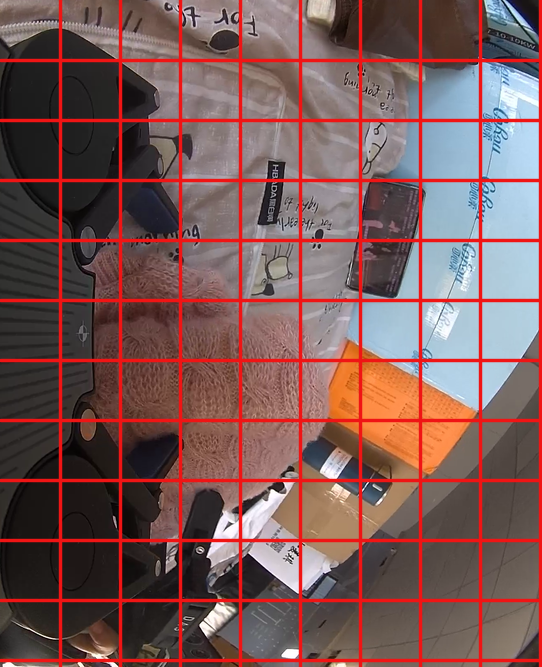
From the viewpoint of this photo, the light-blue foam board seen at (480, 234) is 29cm away.
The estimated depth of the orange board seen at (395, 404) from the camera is 57cm.
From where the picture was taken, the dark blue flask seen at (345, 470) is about 51cm away.
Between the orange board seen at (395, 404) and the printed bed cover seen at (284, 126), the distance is 55cm.
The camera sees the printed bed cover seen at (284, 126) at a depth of 17cm.
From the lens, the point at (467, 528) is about 249cm away.
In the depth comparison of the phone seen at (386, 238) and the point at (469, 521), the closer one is the phone seen at (386, 238).
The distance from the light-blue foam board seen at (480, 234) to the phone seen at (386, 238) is 13cm.
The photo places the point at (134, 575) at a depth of 7cm.
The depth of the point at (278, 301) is 28cm.
